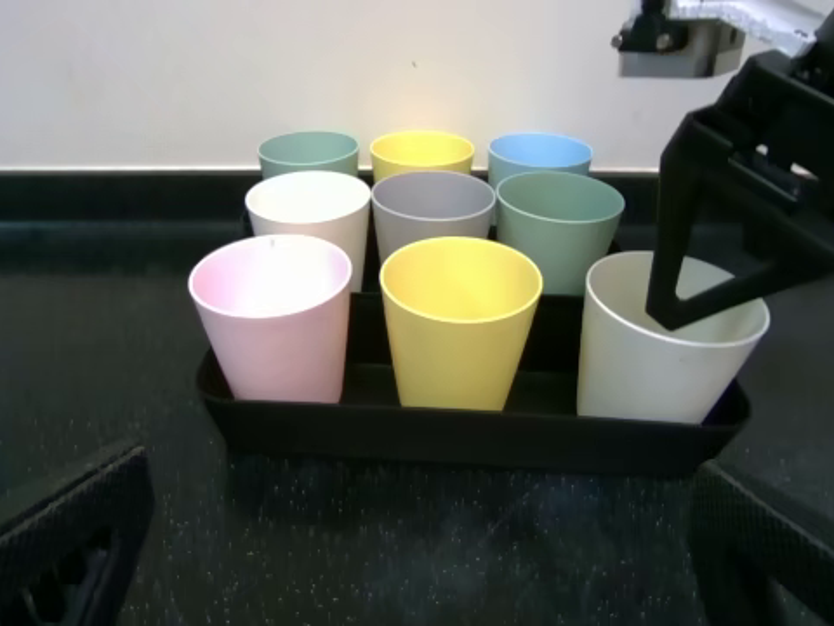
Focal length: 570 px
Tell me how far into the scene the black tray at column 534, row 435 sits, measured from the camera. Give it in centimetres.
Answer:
Roughly 26.8 cm
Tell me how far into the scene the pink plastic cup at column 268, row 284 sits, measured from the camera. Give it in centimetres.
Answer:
Roughly 31.0 cm
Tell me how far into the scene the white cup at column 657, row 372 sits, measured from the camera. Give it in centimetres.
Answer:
Roughly 24.3 cm
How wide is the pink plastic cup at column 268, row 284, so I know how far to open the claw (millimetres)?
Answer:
Roughly 69 mm
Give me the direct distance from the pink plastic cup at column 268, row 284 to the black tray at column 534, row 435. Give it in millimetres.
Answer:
Roughly 160 mm
